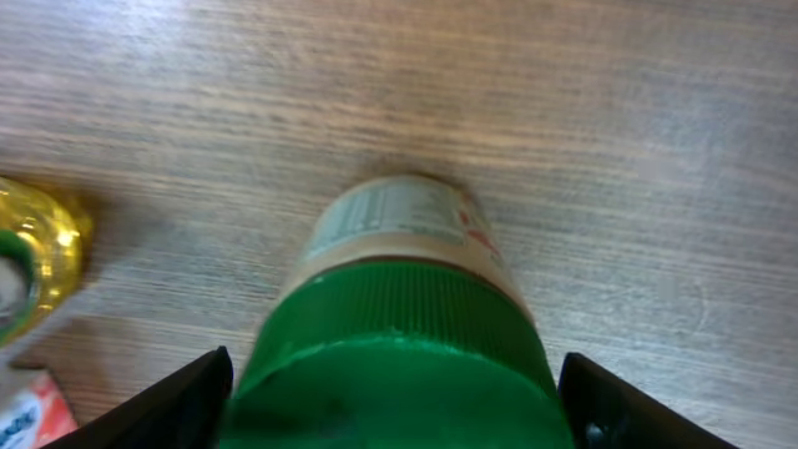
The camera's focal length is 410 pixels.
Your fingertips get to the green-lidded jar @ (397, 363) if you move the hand 0.0 inches to the right, 1.0 inches up and 0.9 inches back.
